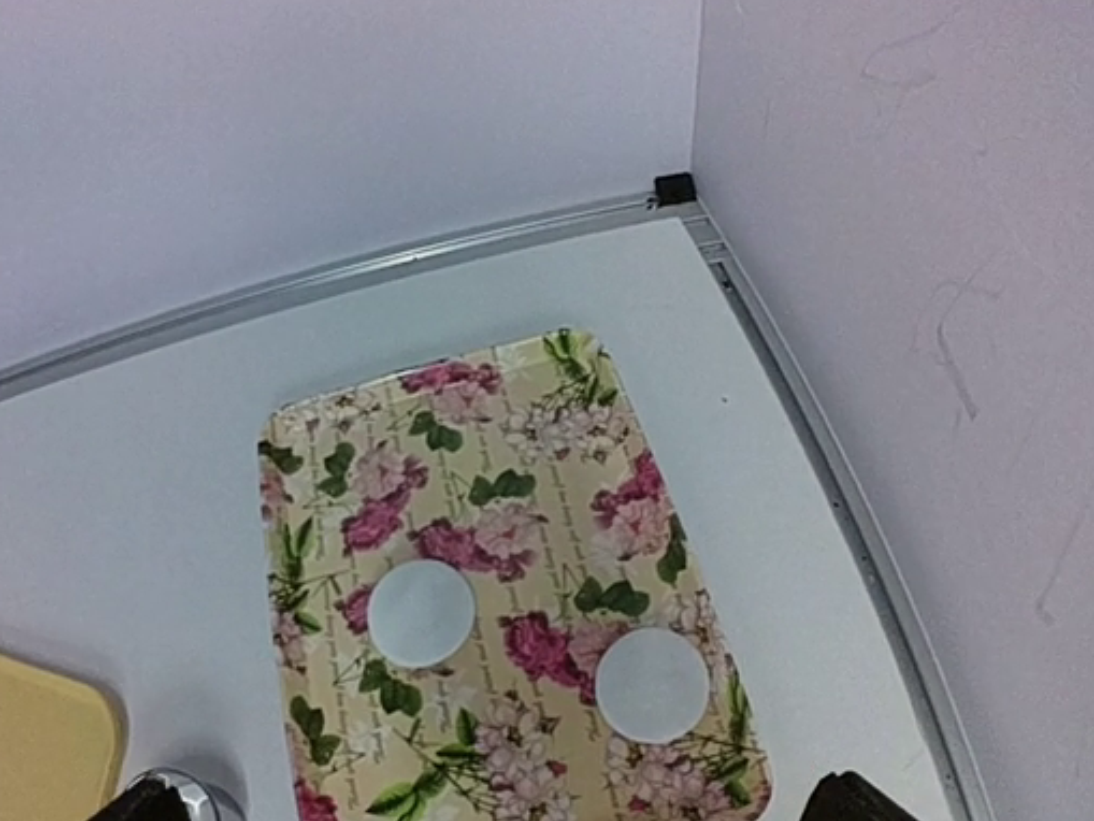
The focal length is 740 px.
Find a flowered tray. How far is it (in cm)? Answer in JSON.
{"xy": [463, 783], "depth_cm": 31.9}
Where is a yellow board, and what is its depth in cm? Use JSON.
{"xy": [9, 746], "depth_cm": 34.6}
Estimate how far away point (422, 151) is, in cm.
48.1
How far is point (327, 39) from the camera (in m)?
0.395
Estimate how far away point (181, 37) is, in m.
0.365
